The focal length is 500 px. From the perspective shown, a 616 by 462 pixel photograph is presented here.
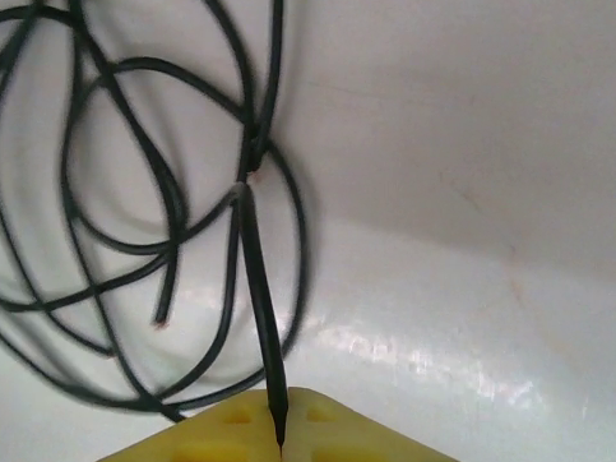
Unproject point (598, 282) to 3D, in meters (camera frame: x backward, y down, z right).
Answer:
(-0.120, 0.012, 0.067)

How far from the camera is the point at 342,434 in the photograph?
0.242 feet

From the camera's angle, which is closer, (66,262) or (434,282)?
(434,282)

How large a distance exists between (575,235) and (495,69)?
0.138 ft

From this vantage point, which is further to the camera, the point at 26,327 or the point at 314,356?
the point at 26,327

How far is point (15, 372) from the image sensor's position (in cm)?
18.1

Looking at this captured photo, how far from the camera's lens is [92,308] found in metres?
0.163

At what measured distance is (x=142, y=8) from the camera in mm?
129

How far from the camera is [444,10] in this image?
11.2 centimetres

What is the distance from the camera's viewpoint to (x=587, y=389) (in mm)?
128

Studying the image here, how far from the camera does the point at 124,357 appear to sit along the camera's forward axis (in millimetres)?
162

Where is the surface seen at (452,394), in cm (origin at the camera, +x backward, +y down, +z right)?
(-13.7, 4.4, 3.9)

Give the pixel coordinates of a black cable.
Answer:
[262, 317]

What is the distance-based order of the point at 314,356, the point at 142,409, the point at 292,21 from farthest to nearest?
the point at 142,409, the point at 314,356, the point at 292,21

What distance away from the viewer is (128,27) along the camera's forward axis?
0.433 feet

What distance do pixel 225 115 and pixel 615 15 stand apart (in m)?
0.089

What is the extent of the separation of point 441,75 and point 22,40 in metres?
0.116

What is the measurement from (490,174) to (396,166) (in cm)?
2.2
